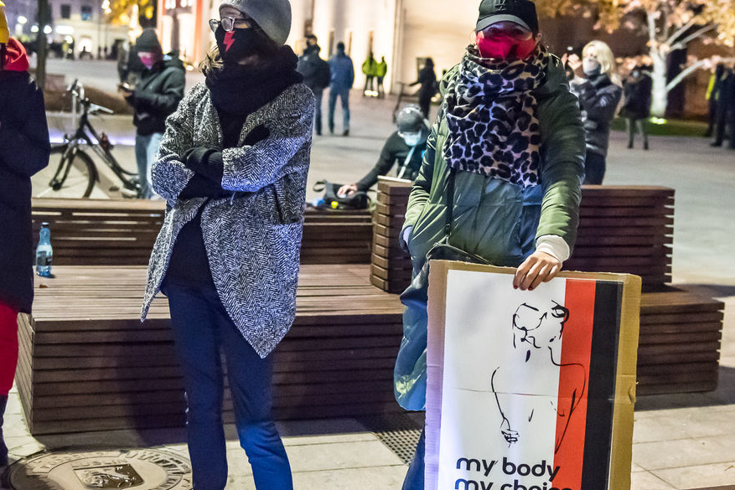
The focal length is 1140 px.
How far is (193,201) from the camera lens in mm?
3568

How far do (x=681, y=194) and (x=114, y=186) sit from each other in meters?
7.97

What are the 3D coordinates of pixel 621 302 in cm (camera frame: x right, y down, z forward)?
(73, 17, 325)

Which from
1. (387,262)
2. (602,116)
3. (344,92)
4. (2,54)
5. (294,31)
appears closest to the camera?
(2,54)

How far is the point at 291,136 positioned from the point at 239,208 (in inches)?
10.8

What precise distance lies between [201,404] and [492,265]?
1048mm

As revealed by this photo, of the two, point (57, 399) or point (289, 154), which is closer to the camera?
point (289, 154)

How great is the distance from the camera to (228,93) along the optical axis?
3532mm

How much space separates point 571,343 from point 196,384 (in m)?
1.19

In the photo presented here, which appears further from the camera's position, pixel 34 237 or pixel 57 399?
pixel 34 237

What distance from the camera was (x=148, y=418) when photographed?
5.35 metres

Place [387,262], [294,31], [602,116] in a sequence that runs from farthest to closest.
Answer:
[294,31]
[602,116]
[387,262]

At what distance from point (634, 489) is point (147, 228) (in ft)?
12.7

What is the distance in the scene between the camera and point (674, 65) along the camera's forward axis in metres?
48.7

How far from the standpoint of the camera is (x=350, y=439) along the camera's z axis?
540cm

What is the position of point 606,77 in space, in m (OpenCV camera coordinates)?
(1.94, -1.36, 9.15)

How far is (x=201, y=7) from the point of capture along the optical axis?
7705cm

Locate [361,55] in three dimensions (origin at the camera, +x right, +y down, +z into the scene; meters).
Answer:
(-0.27, -8.75, 52.47)

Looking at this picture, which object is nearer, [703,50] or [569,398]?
[569,398]

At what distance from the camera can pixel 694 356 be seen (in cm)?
640

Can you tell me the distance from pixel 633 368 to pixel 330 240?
4740mm

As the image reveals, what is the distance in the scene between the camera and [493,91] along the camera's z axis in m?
3.47

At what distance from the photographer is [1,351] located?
185 inches
